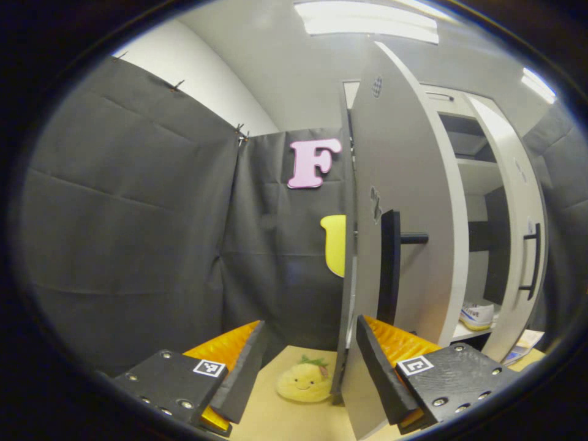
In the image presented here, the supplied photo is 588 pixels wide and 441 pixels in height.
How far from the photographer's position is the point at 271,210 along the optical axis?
3.607 ft

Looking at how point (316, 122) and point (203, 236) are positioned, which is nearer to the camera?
point (203, 236)

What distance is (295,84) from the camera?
195.6 centimetres

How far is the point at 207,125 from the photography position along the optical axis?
37.97 inches

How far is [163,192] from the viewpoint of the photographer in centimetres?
71.3

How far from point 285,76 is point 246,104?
2.081ft

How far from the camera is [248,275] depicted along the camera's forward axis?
104.2 centimetres

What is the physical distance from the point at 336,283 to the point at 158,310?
2.805 feet

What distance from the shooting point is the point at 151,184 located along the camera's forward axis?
64.7 centimetres

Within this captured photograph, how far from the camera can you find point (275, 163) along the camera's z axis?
3.837 ft

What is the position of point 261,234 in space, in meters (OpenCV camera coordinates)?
(-0.180, 0.090, 1.077)

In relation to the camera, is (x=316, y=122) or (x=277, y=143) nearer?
(x=277, y=143)

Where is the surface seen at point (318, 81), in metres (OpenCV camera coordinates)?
(0.261, -1.972, 1.860)

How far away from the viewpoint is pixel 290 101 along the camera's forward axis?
2.299 metres

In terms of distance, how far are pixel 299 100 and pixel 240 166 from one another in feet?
6.171

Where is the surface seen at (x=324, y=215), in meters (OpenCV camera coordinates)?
(0.163, -0.031, 1.024)

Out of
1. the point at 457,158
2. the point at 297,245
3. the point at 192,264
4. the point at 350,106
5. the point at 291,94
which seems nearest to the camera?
the point at 457,158

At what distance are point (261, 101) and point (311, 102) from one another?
2.320 feet

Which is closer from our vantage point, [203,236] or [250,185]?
[203,236]

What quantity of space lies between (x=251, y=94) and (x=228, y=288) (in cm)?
254.7

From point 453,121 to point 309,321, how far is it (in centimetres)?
117.2

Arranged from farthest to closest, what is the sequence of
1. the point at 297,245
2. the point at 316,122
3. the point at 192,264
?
the point at 316,122
the point at 297,245
the point at 192,264

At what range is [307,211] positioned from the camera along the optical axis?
3.457 ft
